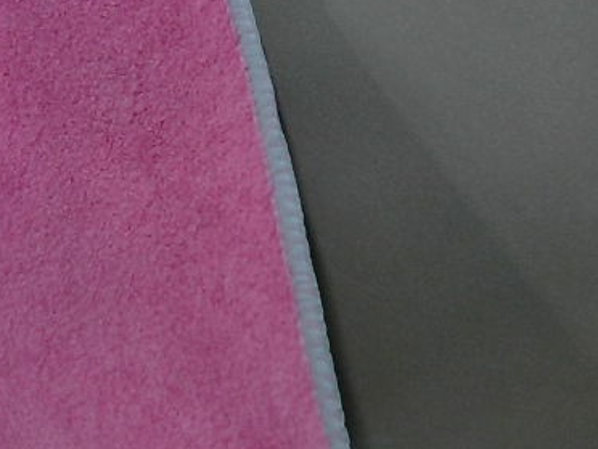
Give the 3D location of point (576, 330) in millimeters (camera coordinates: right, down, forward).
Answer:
(72, 28, 197)

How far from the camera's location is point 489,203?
0.670ft

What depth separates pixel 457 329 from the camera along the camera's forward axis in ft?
0.672

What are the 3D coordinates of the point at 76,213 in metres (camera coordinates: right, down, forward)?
(-0.070, -0.004, 0.232)

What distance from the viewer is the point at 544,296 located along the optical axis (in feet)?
0.654

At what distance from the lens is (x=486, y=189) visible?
0.671ft

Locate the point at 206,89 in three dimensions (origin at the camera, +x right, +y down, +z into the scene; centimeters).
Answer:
(-2.8, -4.1, 22.2)

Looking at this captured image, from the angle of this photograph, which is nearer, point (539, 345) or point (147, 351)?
point (539, 345)

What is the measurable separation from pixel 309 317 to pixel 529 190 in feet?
0.228

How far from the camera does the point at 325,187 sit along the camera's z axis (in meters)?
0.216

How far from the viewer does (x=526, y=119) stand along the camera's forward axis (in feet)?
0.664

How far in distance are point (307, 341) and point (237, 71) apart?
82mm

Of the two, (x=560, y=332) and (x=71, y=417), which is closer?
(x=560, y=332)

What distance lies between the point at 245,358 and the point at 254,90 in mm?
77

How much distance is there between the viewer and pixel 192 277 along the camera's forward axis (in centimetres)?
22.0

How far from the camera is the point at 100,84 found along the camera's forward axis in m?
0.232

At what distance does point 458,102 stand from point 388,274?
52 mm

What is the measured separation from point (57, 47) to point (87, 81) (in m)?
0.017

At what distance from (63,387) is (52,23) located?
11.6 cm

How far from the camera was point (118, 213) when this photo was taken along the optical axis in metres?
0.227

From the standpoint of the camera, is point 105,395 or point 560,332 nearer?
point 560,332
